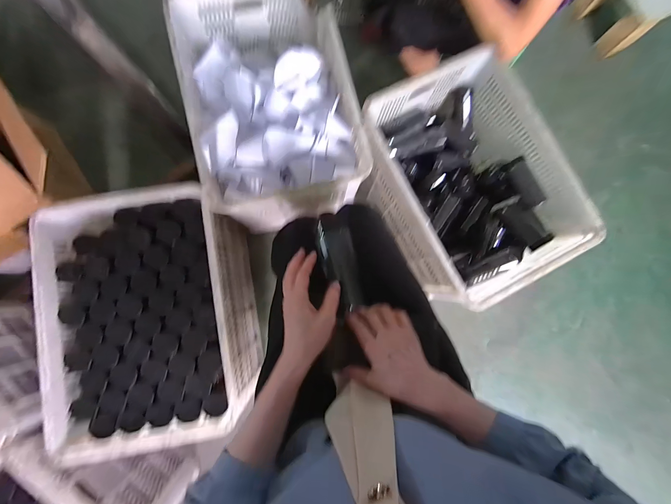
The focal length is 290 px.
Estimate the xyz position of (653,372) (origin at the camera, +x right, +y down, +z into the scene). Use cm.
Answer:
(118.5, 44.8, 107.7)

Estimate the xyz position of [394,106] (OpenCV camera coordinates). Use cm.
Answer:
(16.5, -40.9, 81.1)

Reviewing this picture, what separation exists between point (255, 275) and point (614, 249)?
1.514 metres

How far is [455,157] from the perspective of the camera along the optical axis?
3.313 feet

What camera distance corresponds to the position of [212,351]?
717 millimetres

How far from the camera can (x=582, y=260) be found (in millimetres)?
1110

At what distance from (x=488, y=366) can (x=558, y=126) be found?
116.6cm

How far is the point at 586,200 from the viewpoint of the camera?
0.760 metres

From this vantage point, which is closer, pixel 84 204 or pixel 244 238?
pixel 84 204

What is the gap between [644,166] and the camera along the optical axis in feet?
3.621

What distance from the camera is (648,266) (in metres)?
1.133

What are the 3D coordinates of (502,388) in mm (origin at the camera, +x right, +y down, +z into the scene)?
(590, 484, 1023)

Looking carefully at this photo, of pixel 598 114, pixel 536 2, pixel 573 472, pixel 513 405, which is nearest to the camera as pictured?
pixel 573 472

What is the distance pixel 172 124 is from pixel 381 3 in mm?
737

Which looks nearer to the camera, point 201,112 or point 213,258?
point 213,258

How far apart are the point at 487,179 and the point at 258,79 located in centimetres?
75.4

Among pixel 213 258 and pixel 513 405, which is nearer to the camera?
pixel 213 258

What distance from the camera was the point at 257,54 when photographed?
0.968 metres

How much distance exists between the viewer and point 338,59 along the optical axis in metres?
0.781

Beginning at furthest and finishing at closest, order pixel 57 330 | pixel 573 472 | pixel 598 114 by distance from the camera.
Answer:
1. pixel 598 114
2. pixel 57 330
3. pixel 573 472

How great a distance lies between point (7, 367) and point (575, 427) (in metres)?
1.725

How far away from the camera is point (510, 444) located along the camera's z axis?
345 mm

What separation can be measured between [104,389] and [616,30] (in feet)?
6.608
